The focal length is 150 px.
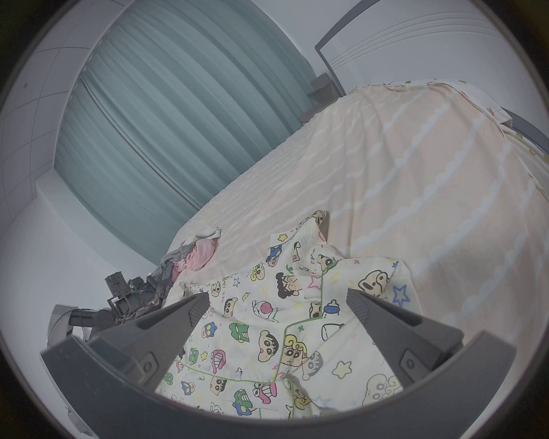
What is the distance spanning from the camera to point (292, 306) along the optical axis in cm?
19.8

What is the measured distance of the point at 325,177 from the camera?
0.367m

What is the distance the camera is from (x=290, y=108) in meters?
1.148

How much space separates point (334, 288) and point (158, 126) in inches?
67.45

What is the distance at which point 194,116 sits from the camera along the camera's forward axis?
1.028 meters

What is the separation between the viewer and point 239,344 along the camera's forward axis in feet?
0.694

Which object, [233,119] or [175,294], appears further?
[233,119]

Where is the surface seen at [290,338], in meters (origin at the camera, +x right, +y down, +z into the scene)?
(0.020, 0.142, 0.147)

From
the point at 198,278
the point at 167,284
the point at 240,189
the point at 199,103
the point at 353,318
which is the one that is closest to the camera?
the point at 353,318

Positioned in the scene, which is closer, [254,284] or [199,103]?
[254,284]

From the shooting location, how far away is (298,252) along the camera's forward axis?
24.4 cm

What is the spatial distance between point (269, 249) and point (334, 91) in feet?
4.048

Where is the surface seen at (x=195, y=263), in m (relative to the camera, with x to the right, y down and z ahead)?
(-0.292, 0.161, 0.495)

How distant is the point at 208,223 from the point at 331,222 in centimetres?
74.2

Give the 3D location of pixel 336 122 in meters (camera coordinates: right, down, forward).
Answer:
(0.213, -0.332, 0.423)

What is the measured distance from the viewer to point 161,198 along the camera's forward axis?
1424mm

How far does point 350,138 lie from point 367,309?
416mm

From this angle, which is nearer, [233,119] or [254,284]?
[254,284]

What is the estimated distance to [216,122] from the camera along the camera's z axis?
109.3 cm

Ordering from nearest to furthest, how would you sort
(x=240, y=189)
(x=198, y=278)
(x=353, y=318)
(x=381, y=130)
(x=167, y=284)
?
(x=353, y=318), (x=381, y=130), (x=198, y=278), (x=167, y=284), (x=240, y=189)

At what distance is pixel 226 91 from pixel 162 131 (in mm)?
698

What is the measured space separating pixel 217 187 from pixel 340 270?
1498mm

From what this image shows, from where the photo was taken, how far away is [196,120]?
1053 millimetres
